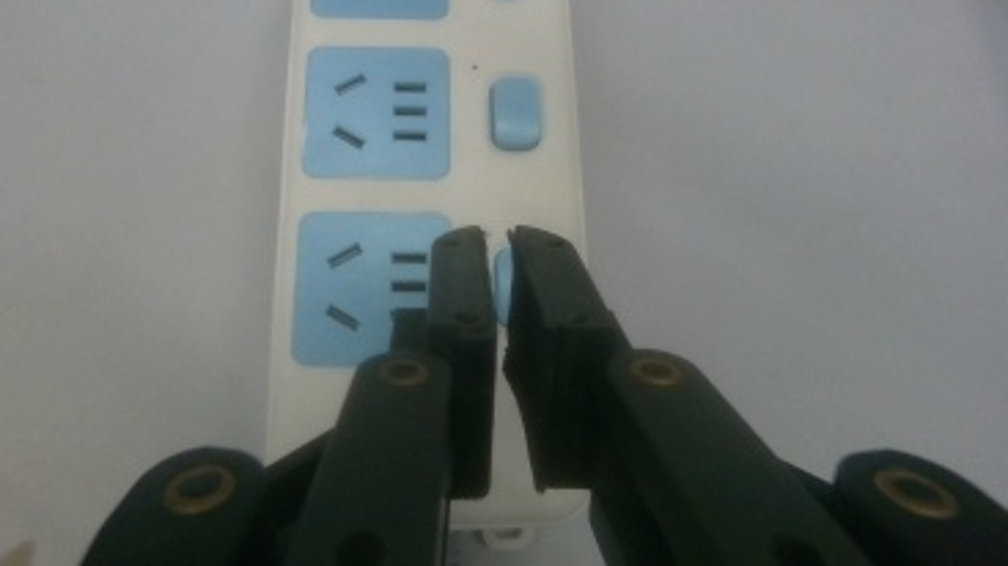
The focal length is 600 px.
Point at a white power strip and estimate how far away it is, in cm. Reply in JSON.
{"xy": [429, 130], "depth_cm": 14.0}
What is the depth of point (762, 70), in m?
0.184
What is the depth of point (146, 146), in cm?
16.7
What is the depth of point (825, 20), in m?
0.190
